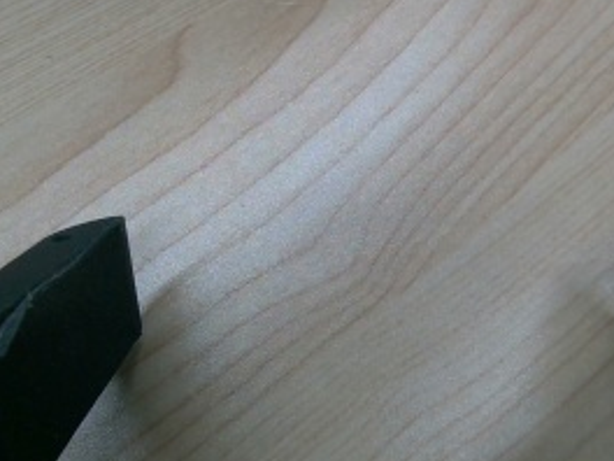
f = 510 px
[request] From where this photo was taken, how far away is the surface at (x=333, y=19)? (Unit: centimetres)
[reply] 16.2 cm
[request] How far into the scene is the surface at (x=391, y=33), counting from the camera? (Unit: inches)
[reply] 6.3 in
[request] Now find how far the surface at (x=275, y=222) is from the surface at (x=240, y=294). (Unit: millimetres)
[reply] 21 mm
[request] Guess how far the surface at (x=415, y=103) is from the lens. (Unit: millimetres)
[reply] 149 mm
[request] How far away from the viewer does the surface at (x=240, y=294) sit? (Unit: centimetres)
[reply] 13.0 cm
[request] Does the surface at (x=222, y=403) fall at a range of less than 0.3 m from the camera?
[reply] yes
